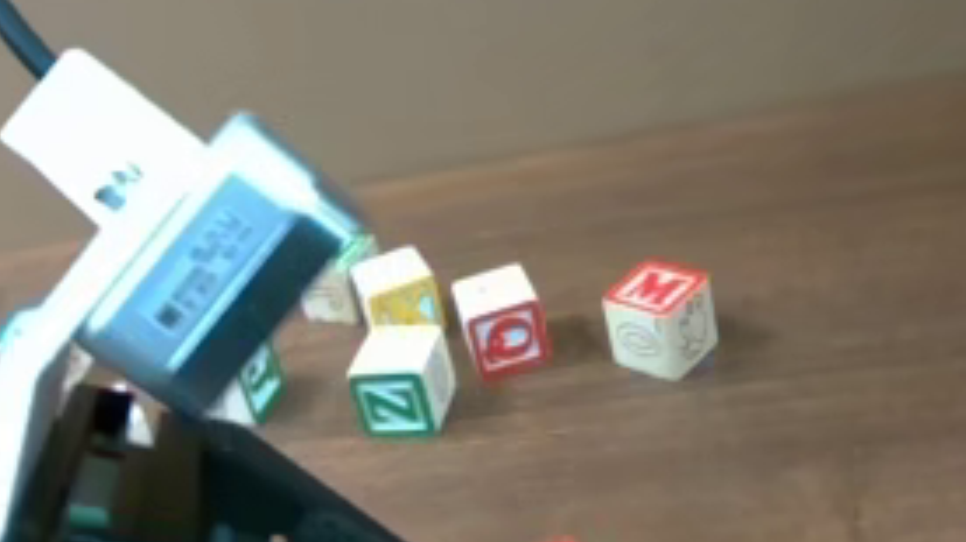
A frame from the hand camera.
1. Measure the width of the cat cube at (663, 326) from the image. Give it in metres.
about 0.041 m
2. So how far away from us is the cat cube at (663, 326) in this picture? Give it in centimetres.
about 41.9 cm
